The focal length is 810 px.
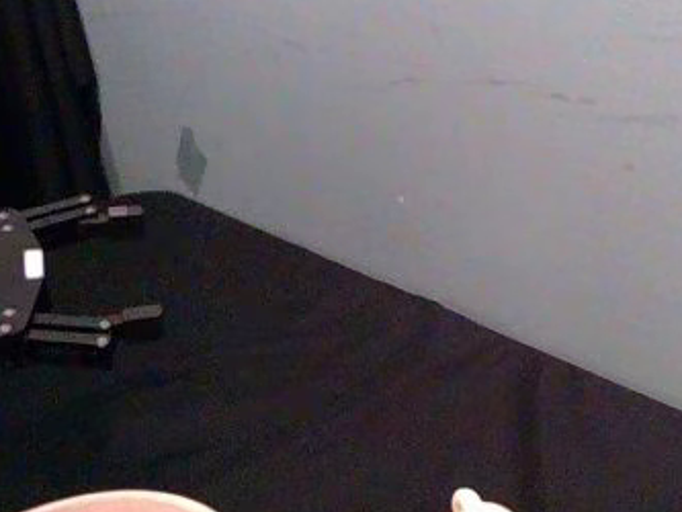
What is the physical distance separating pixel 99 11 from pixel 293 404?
0.607 meters

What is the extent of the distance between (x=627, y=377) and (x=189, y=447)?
0.276 metres

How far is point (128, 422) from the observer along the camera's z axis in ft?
1.710

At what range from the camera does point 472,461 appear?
447 mm

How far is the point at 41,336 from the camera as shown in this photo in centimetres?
39.2

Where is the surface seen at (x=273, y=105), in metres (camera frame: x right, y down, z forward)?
(-0.057, -0.132, 0.728)

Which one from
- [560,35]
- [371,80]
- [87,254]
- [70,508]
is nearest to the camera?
[70,508]

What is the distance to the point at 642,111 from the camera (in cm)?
43.2

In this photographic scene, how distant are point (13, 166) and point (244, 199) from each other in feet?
1.188

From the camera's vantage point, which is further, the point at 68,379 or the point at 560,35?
the point at 68,379

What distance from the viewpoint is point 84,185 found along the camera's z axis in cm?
104.8

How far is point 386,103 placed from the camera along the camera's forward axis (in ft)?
1.981

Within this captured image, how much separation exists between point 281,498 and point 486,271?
0.228 m

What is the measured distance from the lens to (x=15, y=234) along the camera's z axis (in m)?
0.430

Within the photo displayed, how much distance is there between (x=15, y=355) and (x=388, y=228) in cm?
32.8

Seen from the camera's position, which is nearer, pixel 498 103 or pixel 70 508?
pixel 70 508

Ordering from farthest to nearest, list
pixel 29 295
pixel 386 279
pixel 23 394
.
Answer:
pixel 386 279, pixel 23 394, pixel 29 295

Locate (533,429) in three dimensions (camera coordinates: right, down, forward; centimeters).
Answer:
(11.4, 10.3, 46.4)

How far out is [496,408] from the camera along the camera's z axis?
486 millimetres

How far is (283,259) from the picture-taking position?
2.403 ft

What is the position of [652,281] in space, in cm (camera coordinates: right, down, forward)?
(18.5, 1.5, 46.0)

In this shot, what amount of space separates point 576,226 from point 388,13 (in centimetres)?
20.4

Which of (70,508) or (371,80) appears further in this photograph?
(371,80)
